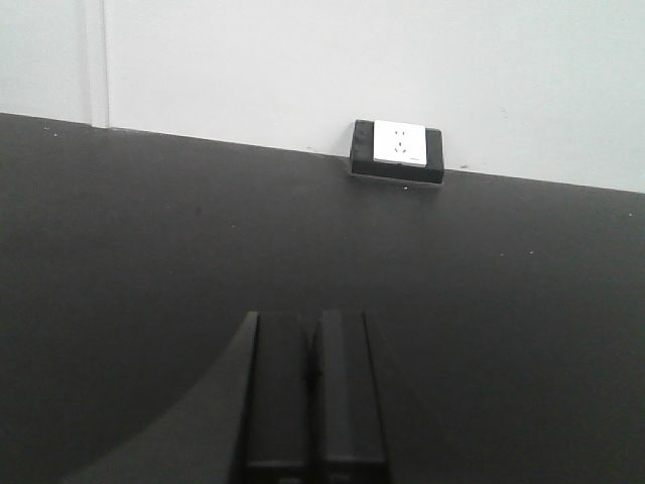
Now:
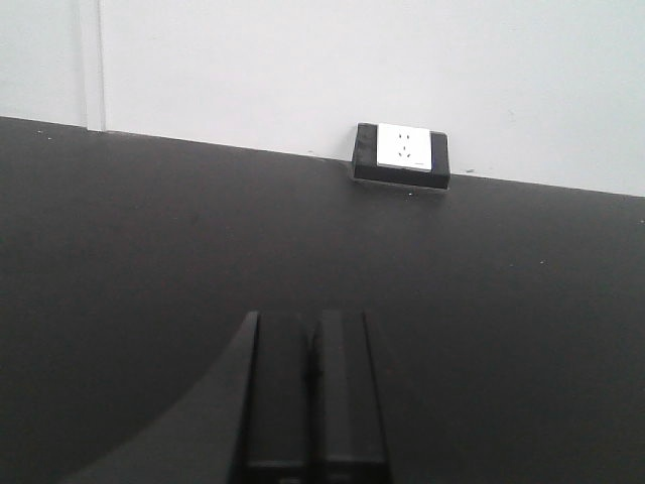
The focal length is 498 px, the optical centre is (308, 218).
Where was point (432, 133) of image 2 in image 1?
[427, 130]
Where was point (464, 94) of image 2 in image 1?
[457, 91]
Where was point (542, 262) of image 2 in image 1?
[531, 252]
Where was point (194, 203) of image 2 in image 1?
[197, 196]
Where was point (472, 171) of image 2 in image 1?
[465, 167]
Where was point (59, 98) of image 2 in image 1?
[65, 96]
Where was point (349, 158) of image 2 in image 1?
[346, 154]
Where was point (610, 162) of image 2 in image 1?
[599, 158]
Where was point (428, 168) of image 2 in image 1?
[423, 164]
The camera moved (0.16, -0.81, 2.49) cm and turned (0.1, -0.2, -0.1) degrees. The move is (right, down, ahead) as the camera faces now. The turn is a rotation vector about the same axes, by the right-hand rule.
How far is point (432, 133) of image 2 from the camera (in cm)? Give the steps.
Match in image 1: (427, 130)
Lens distortion: small
With the camera's turn undone = (427, 130) rotated by (-0.1, 0.2, 0.1) degrees = (429, 131)
Disparity in x = 429 - 432 = -3 px, too small to triangulate
Depth by eye ≈ 81.6 cm
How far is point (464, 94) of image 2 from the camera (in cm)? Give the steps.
Match in image 1: (457, 91)
Lens distortion: small
With the camera's turn undone = (457, 91) rotated by (-0.1, 0.2, 0.1) degrees = (459, 92)
Disparity in x = 459 - 464 = -5 px, too small to triangulate
Depth by eye ≈ 80.0 cm
